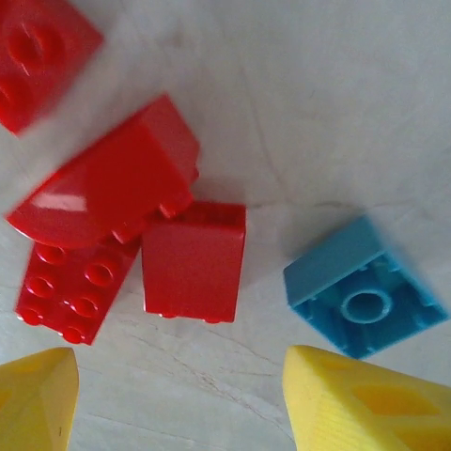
Operator: Which vertical edge of the frame is not the closest one to the red lego near (134, 174), right or left?
Robot: right
Operator: Would cropping away the left half of the photo leave the red lego near (134, 174) in it?
Robot: no
